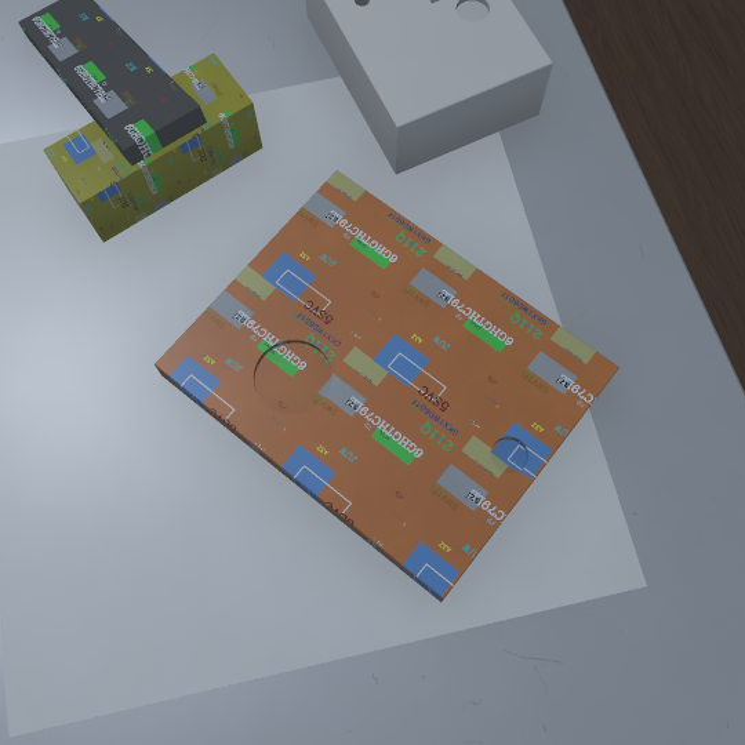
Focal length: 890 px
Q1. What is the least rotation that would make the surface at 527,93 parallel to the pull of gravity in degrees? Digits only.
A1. 0

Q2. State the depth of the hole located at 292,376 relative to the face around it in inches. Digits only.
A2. 0.2

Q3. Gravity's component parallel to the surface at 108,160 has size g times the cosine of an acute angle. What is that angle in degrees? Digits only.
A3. 90

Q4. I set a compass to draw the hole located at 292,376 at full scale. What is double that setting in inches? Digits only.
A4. 1.6

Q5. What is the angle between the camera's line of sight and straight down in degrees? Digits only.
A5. 20

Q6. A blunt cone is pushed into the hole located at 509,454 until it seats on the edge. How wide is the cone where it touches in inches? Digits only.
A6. 0.8

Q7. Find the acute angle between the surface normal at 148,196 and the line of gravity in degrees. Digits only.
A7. 90

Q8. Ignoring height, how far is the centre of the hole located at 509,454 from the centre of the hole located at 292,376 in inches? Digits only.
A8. 4.7

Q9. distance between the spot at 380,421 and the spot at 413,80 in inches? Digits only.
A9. 7.6

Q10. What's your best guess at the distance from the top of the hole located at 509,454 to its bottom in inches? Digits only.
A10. 0.2

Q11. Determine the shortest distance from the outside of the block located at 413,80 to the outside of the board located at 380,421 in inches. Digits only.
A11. 1.1

